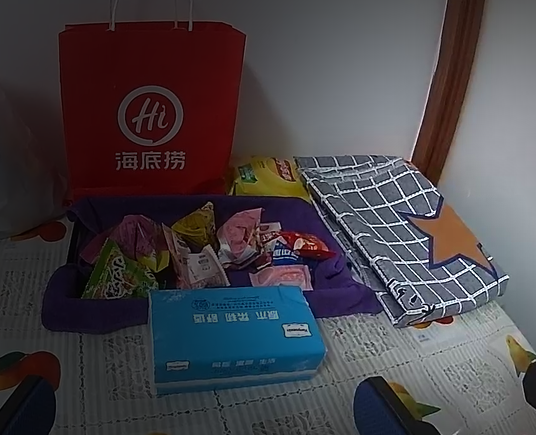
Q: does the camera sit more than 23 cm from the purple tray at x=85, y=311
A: yep
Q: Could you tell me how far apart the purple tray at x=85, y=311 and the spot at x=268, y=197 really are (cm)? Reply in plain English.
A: Close to 32.6 cm.
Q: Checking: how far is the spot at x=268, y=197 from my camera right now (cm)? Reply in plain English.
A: The spot at x=268, y=197 sits about 59.1 cm away.
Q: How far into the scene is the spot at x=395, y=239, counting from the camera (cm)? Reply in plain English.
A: It's about 57.8 cm away.
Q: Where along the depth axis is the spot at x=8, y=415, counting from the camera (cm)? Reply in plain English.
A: 7.0 cm.
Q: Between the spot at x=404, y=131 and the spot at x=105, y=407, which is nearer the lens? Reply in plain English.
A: The spot at x=105, y=407.
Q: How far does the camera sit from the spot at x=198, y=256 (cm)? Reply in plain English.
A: 42.2 cm, roughly.
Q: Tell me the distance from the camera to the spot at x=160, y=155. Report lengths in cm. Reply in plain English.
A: About 51.3 cm from the camera.
